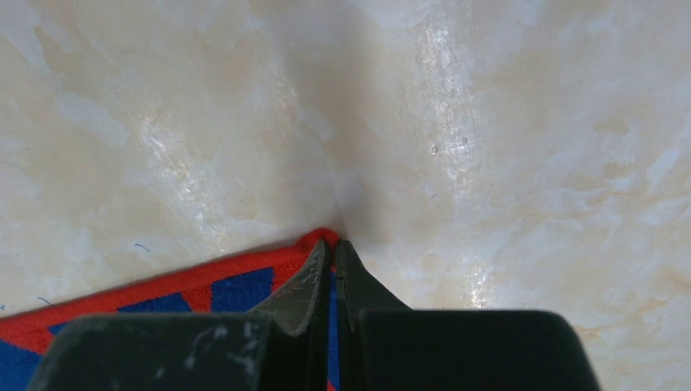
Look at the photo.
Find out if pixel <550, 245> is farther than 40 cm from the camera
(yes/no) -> No.
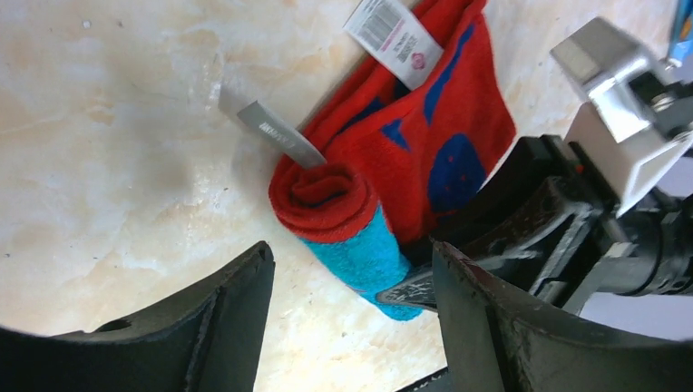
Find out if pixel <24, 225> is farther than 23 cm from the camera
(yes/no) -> No.
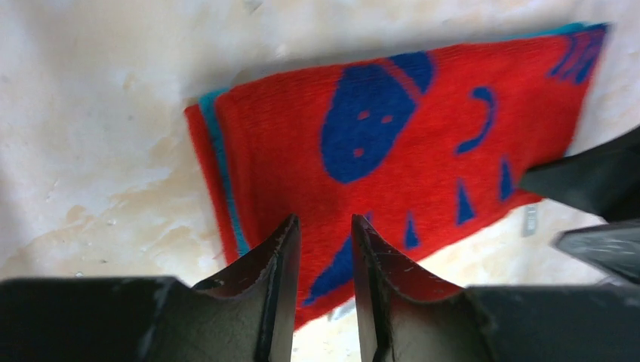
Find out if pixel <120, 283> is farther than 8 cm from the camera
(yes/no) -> No.
